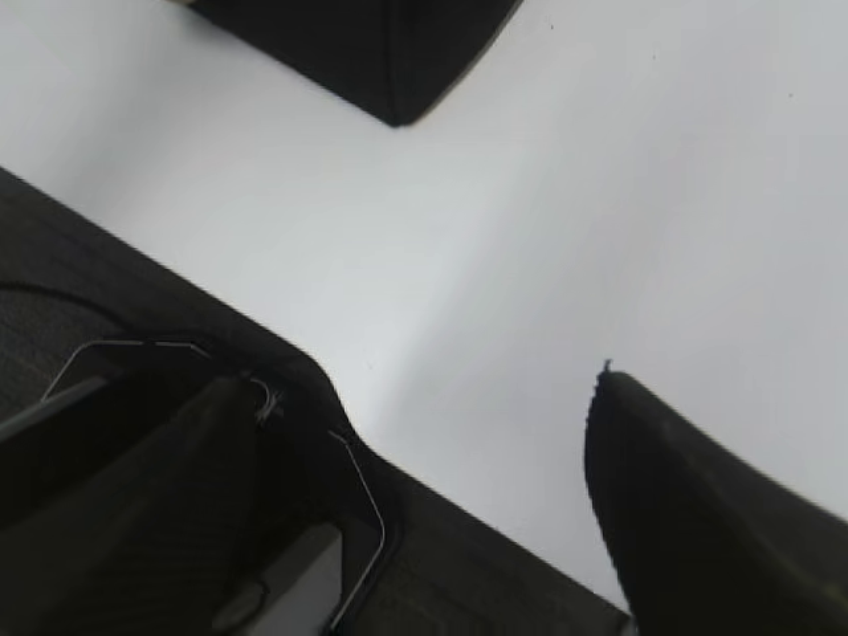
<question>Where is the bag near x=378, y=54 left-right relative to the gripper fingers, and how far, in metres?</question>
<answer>Left 0.015 metres.</answer>
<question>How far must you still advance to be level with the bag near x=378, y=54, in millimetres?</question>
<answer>211 millimetres.</answer>
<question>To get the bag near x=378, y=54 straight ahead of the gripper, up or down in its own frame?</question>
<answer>Up.</answer>
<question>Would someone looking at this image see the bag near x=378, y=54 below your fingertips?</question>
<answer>No.</answer>
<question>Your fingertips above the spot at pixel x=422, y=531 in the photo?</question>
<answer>Yes.</answer>
